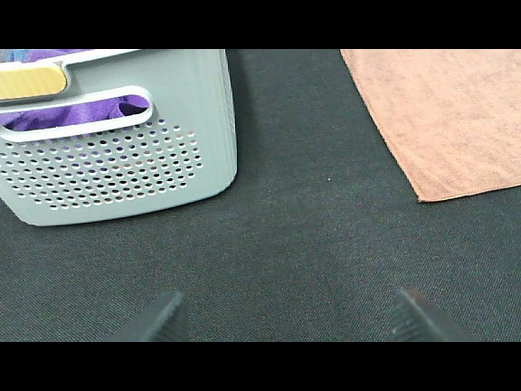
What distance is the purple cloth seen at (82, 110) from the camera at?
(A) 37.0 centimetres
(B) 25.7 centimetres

(A) 37.0 centimetres

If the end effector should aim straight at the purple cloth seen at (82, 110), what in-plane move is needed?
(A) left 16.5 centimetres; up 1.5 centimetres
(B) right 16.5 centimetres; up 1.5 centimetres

(A) left 16.5 centimetres; up 1.5 centimetres

